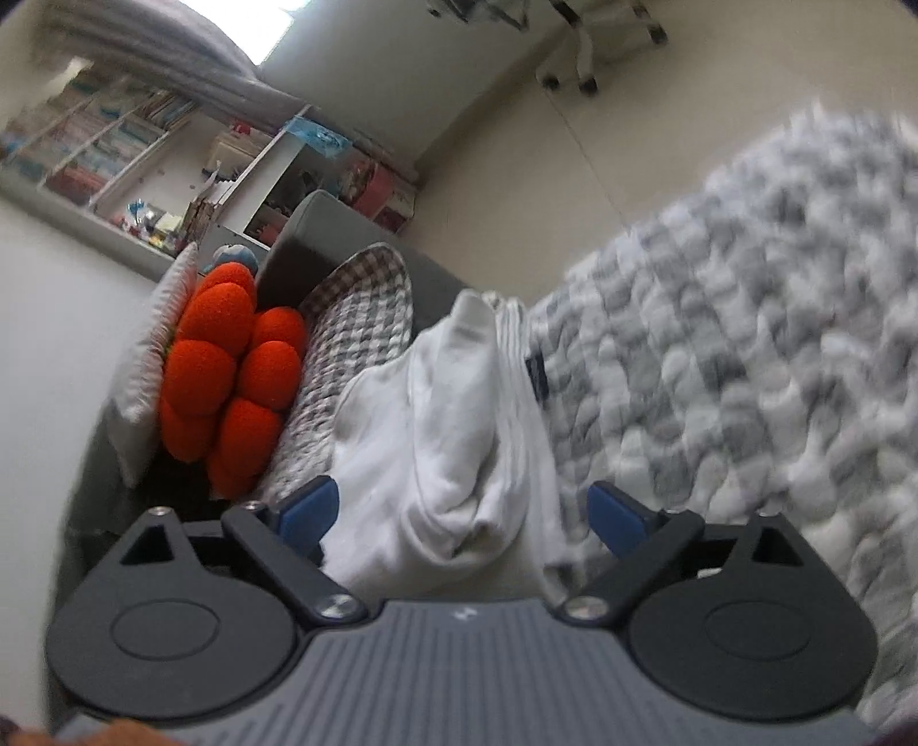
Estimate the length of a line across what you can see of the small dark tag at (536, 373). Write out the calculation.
Actual span ≈ 2.7 cm
Edge pixels: (532, 352), (543, 403)
Span in the image = √((543 − 532)² + (403 − 352)²) = 52 px
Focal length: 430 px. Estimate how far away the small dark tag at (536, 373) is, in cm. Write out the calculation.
Depth = focal length × actual span / span in the image = 430 × 2.7 / 52 = 22.3 cm
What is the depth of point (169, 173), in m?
1.486
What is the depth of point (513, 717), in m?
0.037
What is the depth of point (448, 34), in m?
1.488
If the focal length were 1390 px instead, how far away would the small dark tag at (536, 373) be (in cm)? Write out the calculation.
Depth = focal length × actual span / span in the image = 1390 × 2.7 / 52 = 72.2 cm
